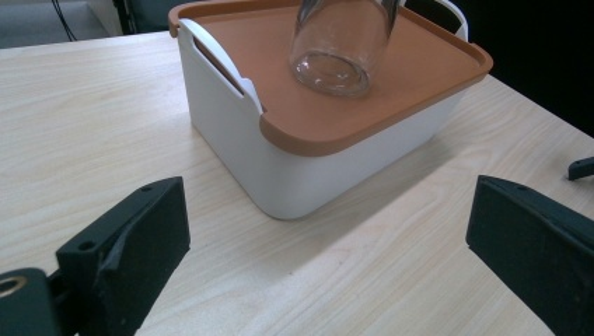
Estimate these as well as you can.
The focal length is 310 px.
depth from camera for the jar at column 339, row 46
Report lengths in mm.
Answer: ~194 millimeters
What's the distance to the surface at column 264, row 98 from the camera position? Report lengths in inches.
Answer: ~7.6 inches
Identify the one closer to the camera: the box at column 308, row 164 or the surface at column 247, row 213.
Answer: The box at column 308, row 164
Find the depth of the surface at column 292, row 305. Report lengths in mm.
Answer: ~201 millimeters
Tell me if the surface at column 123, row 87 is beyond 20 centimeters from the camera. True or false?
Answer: True
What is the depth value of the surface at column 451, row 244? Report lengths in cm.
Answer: ~25.8 centimeters
